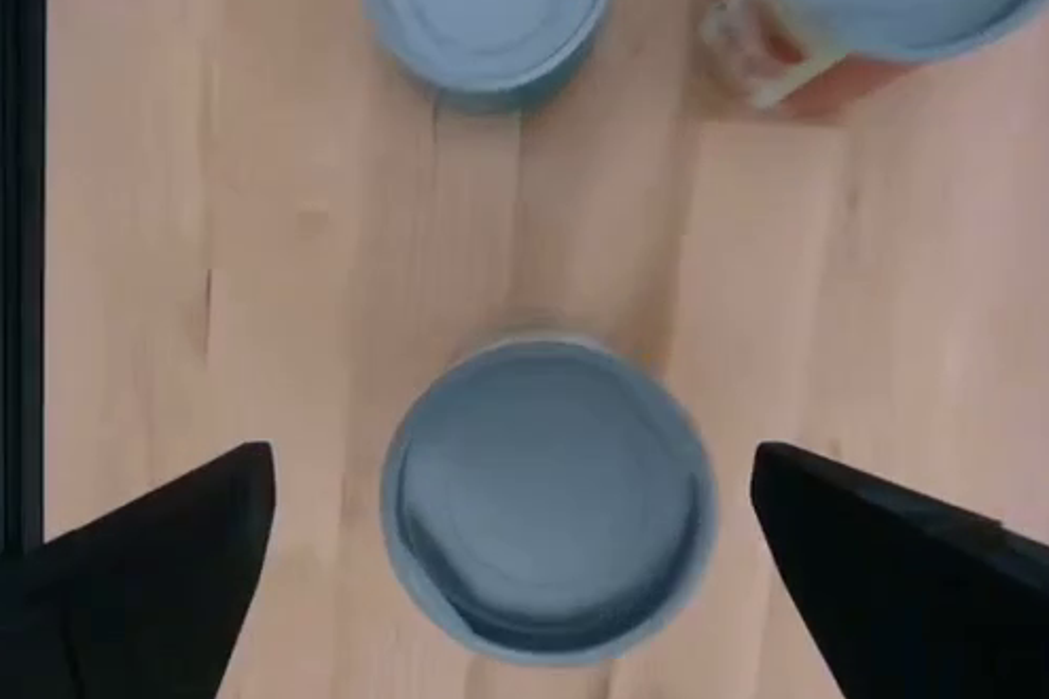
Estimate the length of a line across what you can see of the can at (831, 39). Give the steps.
True span ~ 7.2 cm
Edges: (702, 39), (994, 39)
Span in pixels = 994 - 702 = 292 px
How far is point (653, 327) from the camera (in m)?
0.21
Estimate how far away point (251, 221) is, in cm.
21.3
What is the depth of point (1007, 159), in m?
0.19
